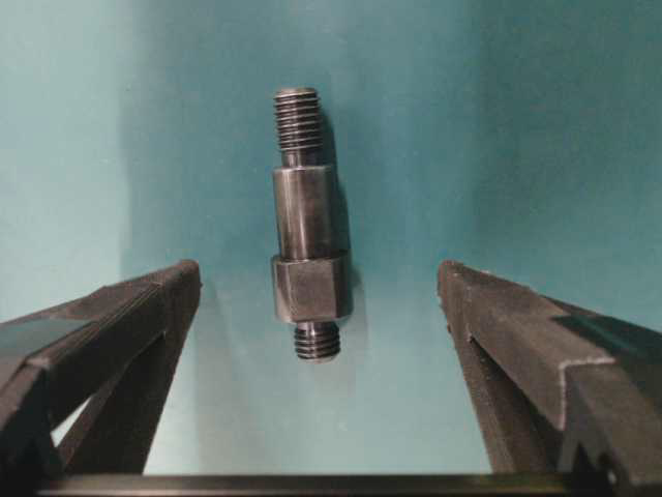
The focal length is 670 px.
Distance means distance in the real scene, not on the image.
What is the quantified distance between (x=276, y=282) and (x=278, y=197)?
0.072 ft

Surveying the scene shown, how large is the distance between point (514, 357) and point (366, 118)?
0.09 metres

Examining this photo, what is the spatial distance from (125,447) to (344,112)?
9.9 cm

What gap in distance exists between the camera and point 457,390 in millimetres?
197

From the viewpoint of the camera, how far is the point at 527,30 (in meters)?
0.17

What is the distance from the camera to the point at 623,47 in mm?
174

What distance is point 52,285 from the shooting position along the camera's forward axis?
0.18 metres

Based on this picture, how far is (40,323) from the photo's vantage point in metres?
0.10

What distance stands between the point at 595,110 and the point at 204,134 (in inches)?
4.07

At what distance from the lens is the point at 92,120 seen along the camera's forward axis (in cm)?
17.0

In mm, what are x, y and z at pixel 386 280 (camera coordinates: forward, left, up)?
(187, -17, -6)

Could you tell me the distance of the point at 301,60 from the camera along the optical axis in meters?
0.17

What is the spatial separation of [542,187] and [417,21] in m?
0.06

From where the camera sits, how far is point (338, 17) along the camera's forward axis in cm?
16.8

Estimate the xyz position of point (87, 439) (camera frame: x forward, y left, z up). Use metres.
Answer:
(0.113, 0.040, -0.030)

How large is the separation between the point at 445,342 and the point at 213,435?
0.07m

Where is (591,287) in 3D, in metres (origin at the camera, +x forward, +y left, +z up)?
(0.191, -0.075, -0.008)

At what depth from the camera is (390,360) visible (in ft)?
0.64
